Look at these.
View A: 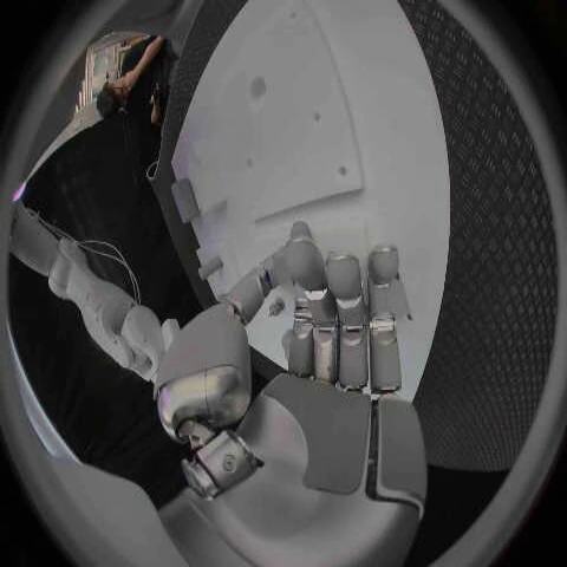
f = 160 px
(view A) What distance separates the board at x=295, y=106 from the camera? 7.9 cm
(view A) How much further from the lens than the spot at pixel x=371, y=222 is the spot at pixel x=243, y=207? 7.2 cm
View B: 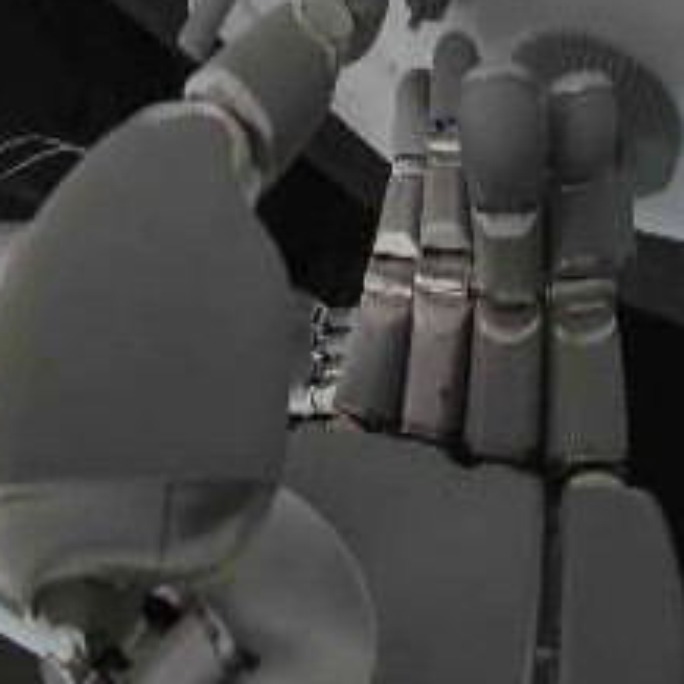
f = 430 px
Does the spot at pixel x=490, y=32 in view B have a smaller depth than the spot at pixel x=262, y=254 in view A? Yes
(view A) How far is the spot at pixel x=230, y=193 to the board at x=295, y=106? 11.4 cm
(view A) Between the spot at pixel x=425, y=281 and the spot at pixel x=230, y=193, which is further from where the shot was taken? The spot at pixel x=230, y=193
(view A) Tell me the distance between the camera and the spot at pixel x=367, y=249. 9.7 cm
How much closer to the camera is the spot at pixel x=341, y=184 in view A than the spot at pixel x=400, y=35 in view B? 6.5 cm
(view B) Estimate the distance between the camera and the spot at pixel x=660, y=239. 16.8 cm
